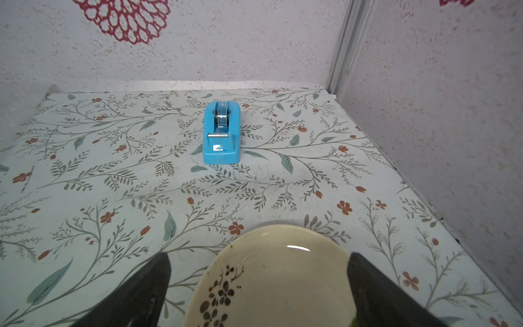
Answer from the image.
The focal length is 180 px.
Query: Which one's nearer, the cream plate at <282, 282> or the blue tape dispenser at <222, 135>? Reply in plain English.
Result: Checking the cream plate at <282, 282> against the blue tape dispenser at <222, 135>, the one with less depth is the cream plate.
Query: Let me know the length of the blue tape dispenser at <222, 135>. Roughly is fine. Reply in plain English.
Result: The estimate for the length of the blue tape dispenser at <222, 135> is 9 cm.
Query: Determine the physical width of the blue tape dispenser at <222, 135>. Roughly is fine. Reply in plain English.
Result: The width of the blue tape dispenser at <222, 135> is 5 cm.
